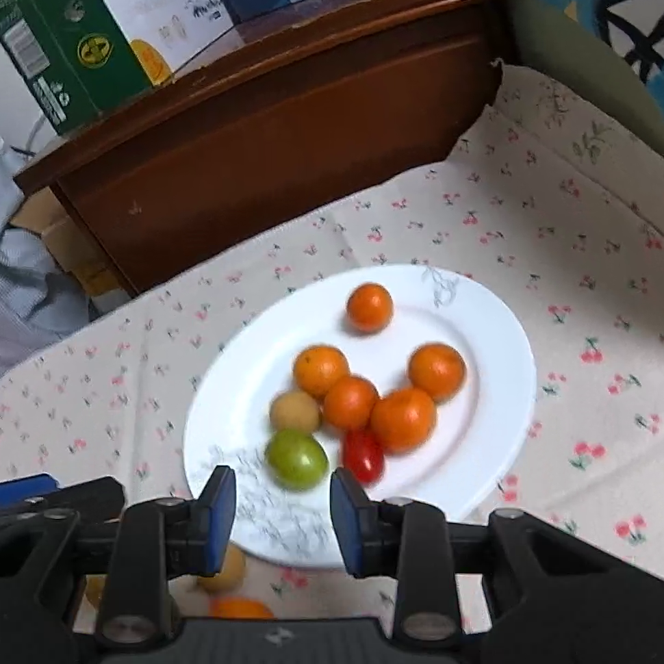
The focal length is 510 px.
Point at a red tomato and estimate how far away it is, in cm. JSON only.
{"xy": [362, 455], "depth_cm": 23.7}
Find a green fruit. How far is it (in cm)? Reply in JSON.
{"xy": [296, 459], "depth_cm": 24.8}
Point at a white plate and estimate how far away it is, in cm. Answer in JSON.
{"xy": [498, 337], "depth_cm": 25.8}
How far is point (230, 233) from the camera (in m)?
0.498
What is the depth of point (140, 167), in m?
0.445
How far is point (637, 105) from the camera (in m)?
0.200
